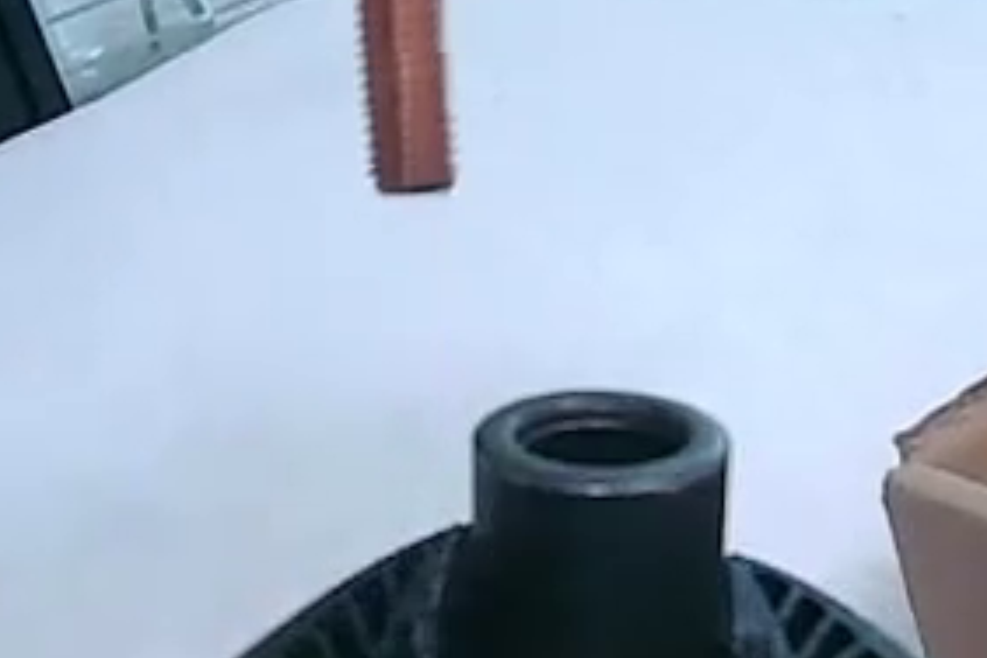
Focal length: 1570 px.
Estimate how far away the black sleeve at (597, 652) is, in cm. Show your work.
Real size: about 2.0 cm
Edges: (456, 652), (729, 652)
Size in the image = 729 - 456 = 273 px
Distance from the camera = focal length * real size / size in the image = 1570 * 2.0 / 273 = 11.5 cm
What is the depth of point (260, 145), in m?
0.50
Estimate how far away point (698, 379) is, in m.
0.30
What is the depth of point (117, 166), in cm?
51.7
